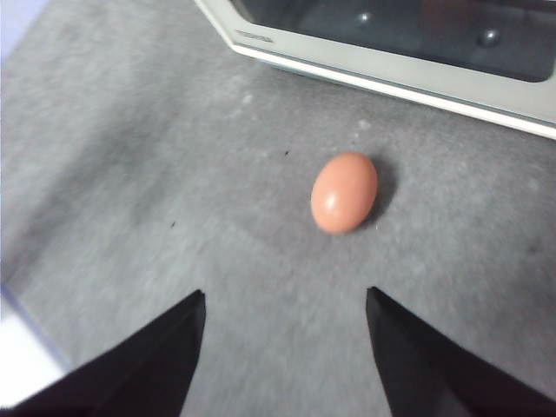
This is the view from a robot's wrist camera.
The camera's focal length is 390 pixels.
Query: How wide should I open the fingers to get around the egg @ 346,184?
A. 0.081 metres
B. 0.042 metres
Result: B. 0.042 metres
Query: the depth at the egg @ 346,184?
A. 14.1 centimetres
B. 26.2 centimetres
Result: B. 26.2 centimetres
